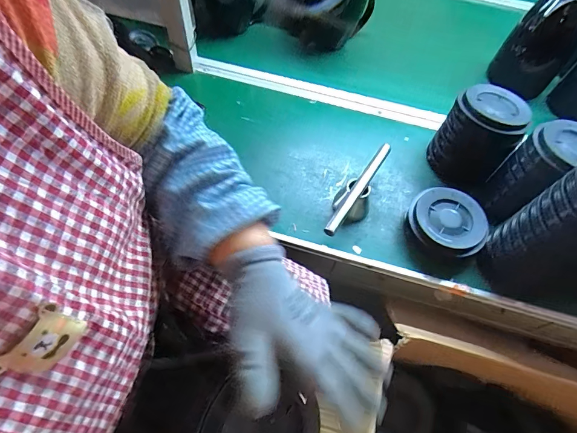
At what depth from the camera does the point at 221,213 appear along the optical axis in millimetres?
305

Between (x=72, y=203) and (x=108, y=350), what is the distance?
0.103 meters

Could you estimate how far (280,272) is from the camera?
1.024 feet

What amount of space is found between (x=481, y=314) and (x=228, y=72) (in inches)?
27.32

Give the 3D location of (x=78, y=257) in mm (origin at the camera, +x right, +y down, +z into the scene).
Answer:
(-141, 28, 237)

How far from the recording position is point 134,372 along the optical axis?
0.915ft

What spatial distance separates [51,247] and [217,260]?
0.394 feet

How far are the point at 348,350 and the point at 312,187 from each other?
0.357 m

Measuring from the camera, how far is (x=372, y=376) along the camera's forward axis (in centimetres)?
31.3

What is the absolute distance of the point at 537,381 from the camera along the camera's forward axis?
547mm

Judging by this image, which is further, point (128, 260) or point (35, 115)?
point (128, 260)

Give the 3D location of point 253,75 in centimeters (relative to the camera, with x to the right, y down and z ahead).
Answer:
(-7.5, -29.7, 74.9)

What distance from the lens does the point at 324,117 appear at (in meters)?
0.728

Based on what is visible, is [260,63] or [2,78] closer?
[2,78]

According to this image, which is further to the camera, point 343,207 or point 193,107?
point 343,207

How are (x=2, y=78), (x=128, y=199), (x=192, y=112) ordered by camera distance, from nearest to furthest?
(x=2, y=78), (x=128, y=199), (x=192, y=112)

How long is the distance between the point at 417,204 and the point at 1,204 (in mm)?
536

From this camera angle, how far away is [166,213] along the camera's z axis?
0.327 meters

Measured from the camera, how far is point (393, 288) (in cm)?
66.5

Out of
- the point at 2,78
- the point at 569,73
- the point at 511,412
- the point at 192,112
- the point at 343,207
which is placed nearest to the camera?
the point at 2,78

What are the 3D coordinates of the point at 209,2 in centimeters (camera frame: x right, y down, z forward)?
(-18.4, -50.0, 82.8)

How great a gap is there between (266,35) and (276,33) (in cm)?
2.6

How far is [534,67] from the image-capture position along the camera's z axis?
0.827 metres
